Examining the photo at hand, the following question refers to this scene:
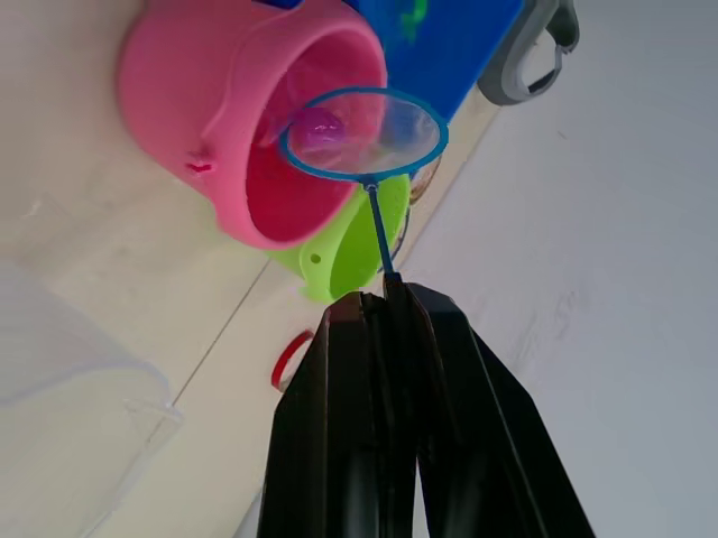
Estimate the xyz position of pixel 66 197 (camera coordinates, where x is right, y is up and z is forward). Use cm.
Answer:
(-14.7, 3.4, 21.8)

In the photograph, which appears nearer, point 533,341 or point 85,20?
point 85,20

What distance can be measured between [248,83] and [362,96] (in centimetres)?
5.2

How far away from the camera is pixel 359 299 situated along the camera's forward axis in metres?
0.083

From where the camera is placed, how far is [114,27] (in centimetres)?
19.5

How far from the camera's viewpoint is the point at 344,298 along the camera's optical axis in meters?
0.083

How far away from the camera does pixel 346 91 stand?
0.193m

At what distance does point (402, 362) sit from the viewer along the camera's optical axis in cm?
7.2

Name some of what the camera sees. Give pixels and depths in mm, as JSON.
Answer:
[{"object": "pink fish", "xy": [324, 132], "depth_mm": 191}]

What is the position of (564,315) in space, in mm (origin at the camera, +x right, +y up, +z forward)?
(329, -79, 698)

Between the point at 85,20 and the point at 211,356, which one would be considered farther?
the point at 211,356

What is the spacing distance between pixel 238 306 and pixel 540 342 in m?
0.504

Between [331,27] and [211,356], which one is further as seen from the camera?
[211,356]

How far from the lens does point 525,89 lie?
605 millimetres

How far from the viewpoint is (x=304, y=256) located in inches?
10.94

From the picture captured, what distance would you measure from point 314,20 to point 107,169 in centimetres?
13.4

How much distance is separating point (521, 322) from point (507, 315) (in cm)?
2.3

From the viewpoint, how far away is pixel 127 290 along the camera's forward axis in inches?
10.99
